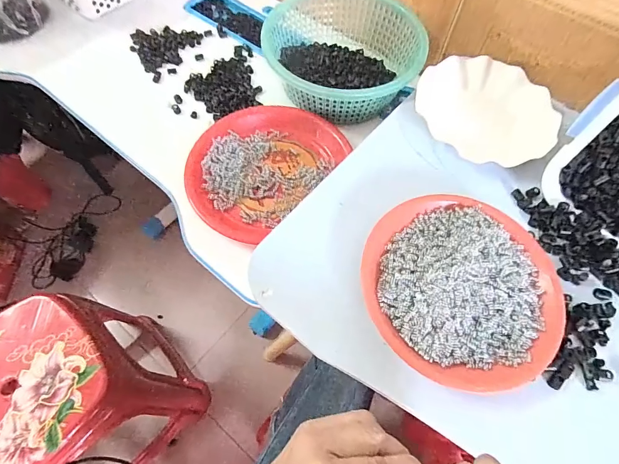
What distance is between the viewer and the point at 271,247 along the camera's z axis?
14.88 inches

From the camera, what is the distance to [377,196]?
422 millimetres

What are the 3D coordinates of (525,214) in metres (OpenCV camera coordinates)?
(0.253, -0.020, 0.419)

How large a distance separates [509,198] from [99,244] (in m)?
1.132

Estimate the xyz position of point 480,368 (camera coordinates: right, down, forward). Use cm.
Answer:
(15.6, 12.5, 32.7)

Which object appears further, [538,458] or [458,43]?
[458,43]

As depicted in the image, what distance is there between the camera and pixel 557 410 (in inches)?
12.86

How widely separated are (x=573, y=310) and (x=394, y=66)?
443mm

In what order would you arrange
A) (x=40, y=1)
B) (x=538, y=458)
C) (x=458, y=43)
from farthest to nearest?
1. (x=40, y=1)
2. (x=458, y=43)
3. (x=538, y=458)

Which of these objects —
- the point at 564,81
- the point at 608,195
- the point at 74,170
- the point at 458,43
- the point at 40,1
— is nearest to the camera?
the point at 608,195

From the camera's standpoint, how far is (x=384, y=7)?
561 mm

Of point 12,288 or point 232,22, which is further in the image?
point 12,288

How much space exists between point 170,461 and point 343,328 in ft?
2.490

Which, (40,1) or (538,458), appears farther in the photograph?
(40,1)

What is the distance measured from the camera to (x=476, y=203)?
0.395 metres

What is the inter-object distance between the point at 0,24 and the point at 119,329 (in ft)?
2.401

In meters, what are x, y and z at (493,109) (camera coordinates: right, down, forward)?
(0.249, -0.166, 0.483)

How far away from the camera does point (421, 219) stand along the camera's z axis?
391 millimetres

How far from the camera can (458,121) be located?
467 mm

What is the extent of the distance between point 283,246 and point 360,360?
5.39 inches

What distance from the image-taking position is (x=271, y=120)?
0.548m

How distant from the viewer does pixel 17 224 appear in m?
1.018

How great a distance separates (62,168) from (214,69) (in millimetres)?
805
